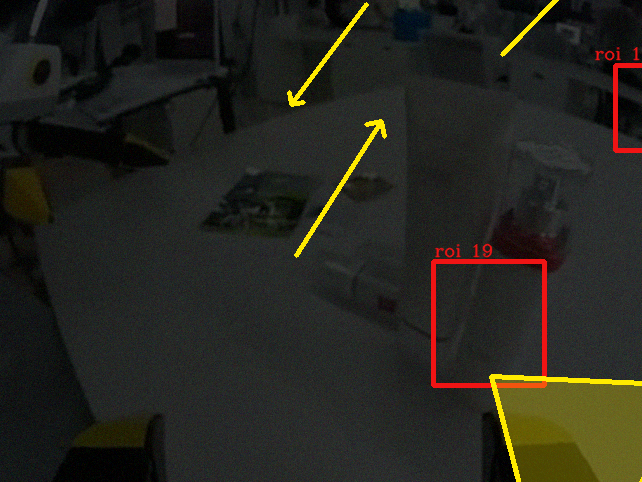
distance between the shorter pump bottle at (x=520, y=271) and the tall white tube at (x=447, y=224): 0.048 meters.
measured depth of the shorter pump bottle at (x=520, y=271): 0.154 meters.
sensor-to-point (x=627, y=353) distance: 0.226 meters.
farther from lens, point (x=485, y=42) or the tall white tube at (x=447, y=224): Point (x=485, y=42).
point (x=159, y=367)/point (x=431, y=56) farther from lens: Point (x=431, y=56).
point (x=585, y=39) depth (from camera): 3.301 meters.
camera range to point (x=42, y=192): 0.178 meters.
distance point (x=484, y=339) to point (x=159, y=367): 0.233 meters.
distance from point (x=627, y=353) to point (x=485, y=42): 1.877 meters.
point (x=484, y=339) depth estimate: 0.189 meters.
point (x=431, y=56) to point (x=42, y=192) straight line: 2.159 meters.
